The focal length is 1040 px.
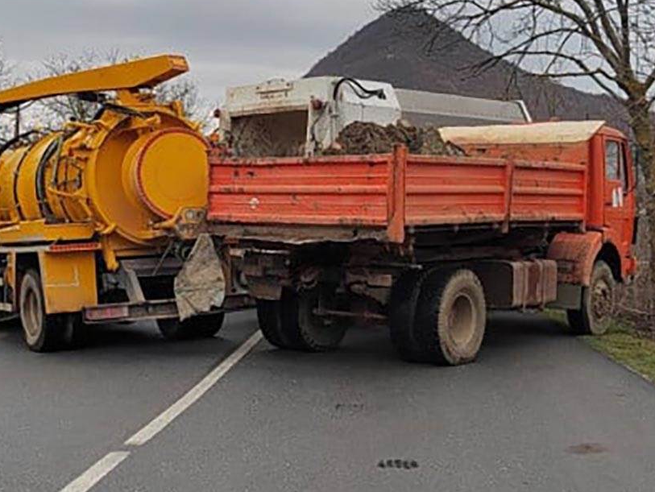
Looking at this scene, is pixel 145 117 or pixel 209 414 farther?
pixel 145 117

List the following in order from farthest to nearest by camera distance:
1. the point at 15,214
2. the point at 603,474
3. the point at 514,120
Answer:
the point at 514,120
the point at 15,214
the point at 603,474

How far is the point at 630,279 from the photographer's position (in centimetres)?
1592

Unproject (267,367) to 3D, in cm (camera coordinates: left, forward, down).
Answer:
(63, 1106, 129)

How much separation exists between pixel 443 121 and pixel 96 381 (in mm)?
11163

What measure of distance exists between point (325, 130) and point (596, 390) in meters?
5.96

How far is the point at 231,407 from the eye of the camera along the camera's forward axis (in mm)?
8766

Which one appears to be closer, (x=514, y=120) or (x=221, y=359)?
(x=221, y=359)

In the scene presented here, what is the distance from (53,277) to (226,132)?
386cm

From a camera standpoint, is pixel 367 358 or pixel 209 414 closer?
pixel 209 414

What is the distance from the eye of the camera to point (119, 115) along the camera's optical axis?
12.7 m

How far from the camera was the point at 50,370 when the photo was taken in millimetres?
11281

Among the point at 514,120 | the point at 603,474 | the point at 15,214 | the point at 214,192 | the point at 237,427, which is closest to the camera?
the point at 603,474

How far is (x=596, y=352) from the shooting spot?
1234 centimetres

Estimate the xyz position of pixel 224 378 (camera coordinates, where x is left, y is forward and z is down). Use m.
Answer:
(1.02, 10.32, 1.32)

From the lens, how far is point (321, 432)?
306 inches

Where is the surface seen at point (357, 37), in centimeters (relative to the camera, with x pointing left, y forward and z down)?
(-74, 2597, -517)

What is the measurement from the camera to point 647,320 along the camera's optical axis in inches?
622

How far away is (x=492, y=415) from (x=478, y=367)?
2621mm

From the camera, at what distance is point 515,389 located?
9.66 m

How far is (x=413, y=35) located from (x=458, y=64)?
1129 millimetres

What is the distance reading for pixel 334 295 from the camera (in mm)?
12023

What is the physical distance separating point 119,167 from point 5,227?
6.93 ft
